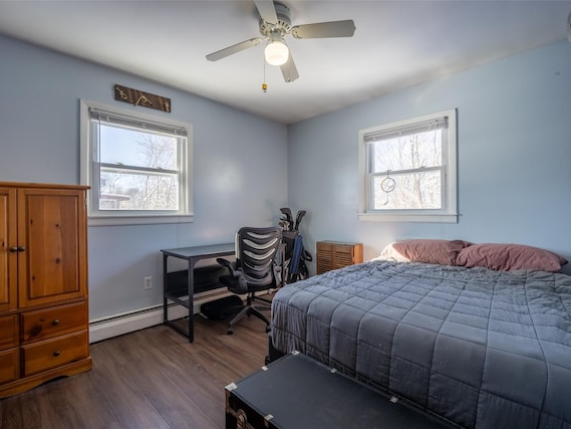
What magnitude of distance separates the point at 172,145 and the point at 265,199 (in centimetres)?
150

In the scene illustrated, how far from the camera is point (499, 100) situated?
2.60 meters

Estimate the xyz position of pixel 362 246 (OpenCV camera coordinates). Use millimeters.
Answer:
(982, 408, 3527)

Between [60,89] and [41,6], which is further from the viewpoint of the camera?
[60,89]

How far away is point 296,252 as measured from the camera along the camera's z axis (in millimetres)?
3842

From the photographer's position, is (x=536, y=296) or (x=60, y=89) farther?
(x=60, y=89)

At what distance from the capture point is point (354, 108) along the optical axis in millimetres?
3660

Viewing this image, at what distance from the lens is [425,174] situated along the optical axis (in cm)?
313

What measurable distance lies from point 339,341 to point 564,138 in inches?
100

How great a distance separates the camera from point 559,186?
233cm

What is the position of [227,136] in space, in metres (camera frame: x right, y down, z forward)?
(-0.76, -1.03, 3.63)

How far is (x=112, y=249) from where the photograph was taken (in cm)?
267

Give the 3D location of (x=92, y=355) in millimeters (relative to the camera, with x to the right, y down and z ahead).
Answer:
(-1595, 1162, 2290)

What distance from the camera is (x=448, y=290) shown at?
177 cm

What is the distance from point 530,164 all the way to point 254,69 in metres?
2.66

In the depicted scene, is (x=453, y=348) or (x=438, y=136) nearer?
(x=453, y=348)

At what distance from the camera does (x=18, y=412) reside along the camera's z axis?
162 centimetres

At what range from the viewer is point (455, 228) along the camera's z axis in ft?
9.35

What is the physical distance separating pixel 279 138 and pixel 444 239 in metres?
2.72

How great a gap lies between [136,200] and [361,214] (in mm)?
2625

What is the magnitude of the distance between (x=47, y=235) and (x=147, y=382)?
1229 millimetres

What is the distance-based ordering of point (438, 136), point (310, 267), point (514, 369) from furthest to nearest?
point (310, 267)
point (438, 136)
point (514, 369)

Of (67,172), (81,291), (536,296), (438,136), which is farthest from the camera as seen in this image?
(438,136)
